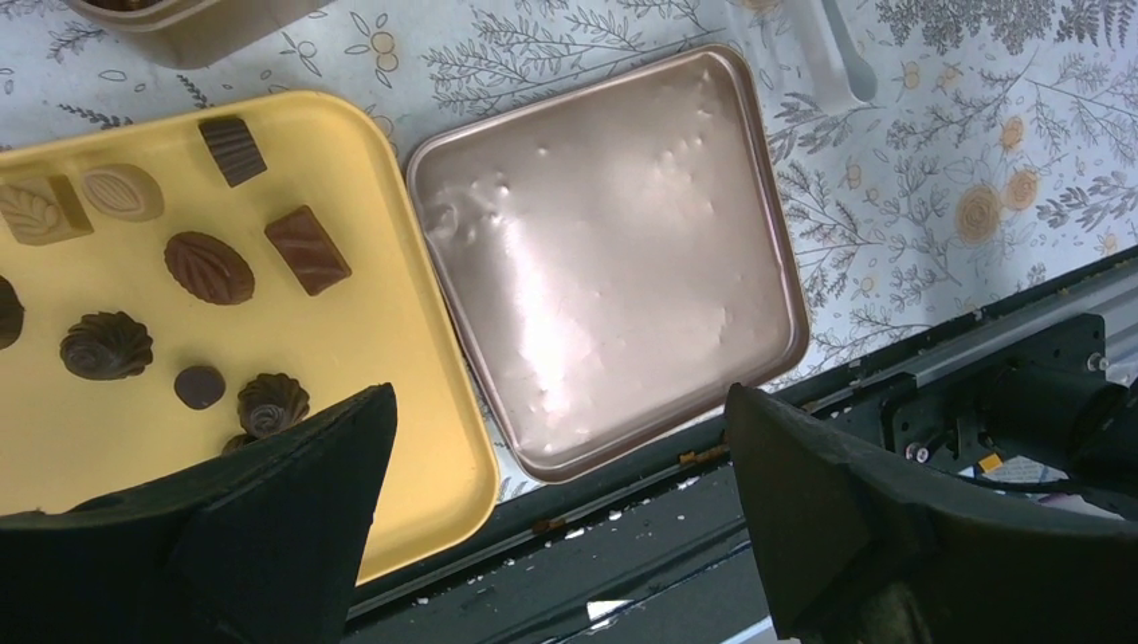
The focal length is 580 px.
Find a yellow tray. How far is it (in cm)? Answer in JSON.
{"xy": [97, 436], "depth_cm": 24.4}
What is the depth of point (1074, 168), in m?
0.396
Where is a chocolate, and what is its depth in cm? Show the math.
Pixel: (298, 235)
Edges: (284, 217), (332, 285)
Apparent size = sqrt((332 - 284)**2 + (285 - 217)**2) = 83 px
Physical size ~ 3.4 cm
Depth = focal length * physical size / apparent size = 580 * 3.4 / 83 = 23.8 cm
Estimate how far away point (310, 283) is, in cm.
24.8
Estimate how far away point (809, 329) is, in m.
0.343
